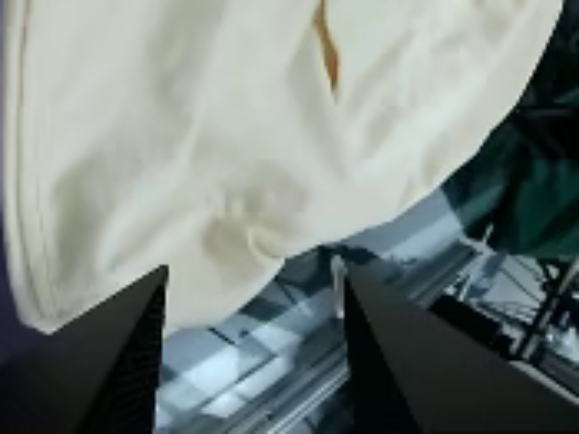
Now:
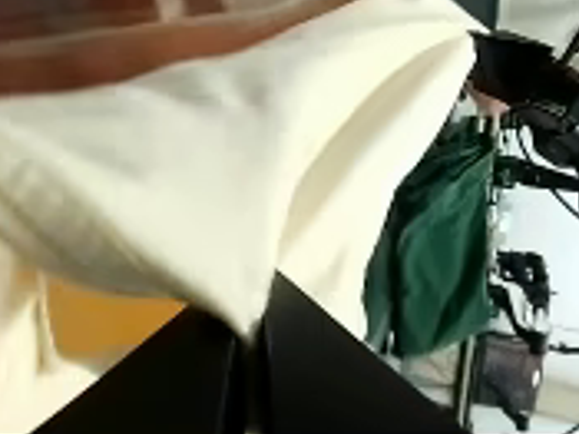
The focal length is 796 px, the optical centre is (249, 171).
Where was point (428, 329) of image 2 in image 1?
[532, 227]
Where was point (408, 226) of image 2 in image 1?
[557, 98]
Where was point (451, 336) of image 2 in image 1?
[553, 244]
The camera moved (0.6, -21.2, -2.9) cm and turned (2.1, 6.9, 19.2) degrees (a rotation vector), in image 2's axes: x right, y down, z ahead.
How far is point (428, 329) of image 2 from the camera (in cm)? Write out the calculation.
Match in image 1: (532, 227)
Lens distortion: small
Corrected for the turn = (532, 227) rotated by (-2.1, -6.9, -19.2) degrees = (437, 176)
Disparity in y = 176 − 329 = -153 px
Pixels from centre = 176 − 171 = 5 px
Depth = (focal length × move down − pixels from centre × move ahead) / disparity = (796 × (-21.2) − 5 × (-2.9)) / (-153) = (-16875.2 − (-14.5)) / (-153) = -16860.7 / (-153) = 110.2 cm
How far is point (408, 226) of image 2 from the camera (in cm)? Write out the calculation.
Match in image 1: (557, 98)
Lens distortion: small
Corrected for the turn = (557, 98) rotated by (-2.1, -6.9, -19.2) degrees = (418, 51)
Disparity in y = 51 − 226 = -175 px
Pixels from centre = 51 − 171 = -120 px
Depth = (focal length × move down − pixels from centre × move ahead) / disparity = (796 × (-21.2) − (-120) × (-2.9)) / (-175) = (-16875.2 − 348) / (-175) = -17223.2 / (-175) = 98.4 cm
